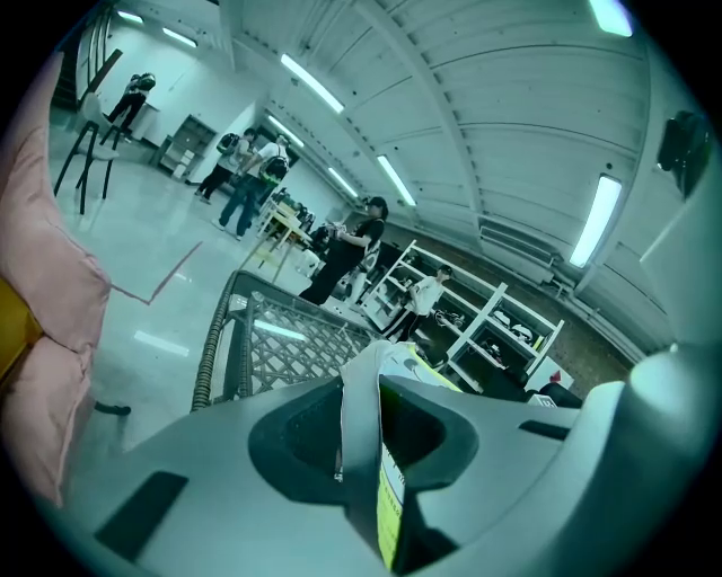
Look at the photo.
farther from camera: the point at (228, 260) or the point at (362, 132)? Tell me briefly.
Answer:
The point at (362, 132) is the more distant one.
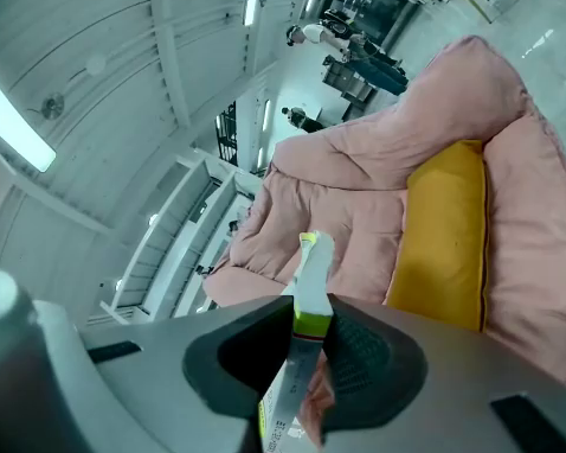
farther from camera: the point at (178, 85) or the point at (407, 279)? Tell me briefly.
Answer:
The point at (178, 85) is the more distant one.
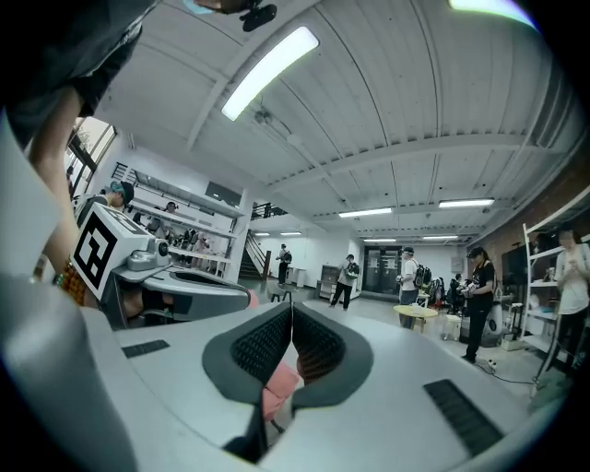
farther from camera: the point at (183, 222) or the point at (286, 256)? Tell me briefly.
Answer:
The point at (286, 256) is the more distant one.
